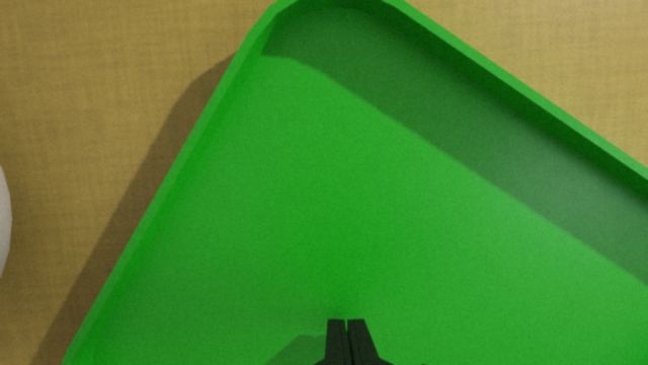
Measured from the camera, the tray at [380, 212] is 154 millimetres away.
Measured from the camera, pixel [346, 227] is 154 millimetres away.
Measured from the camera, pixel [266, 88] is 145 millimetres away.
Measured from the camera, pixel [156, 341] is 161 millimetres away.
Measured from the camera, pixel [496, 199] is 154 millimetres away.
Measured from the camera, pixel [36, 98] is 148 millimetres away.
